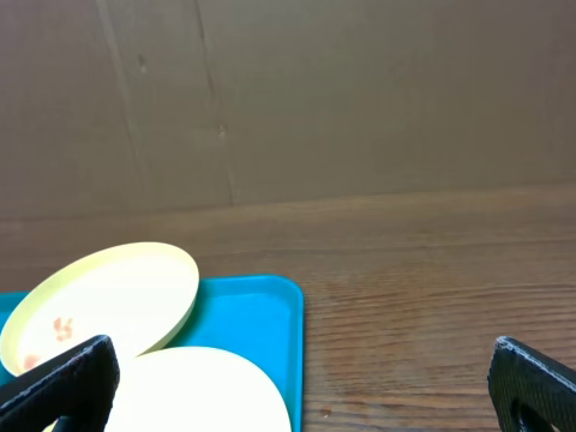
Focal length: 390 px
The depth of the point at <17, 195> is 69 cm.
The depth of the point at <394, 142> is 58 cm.
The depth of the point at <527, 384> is 8 cm.
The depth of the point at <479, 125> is 55 cm.
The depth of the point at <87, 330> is 39 cm.
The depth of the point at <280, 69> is 55 cm.
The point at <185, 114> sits 60 cm from the camera.
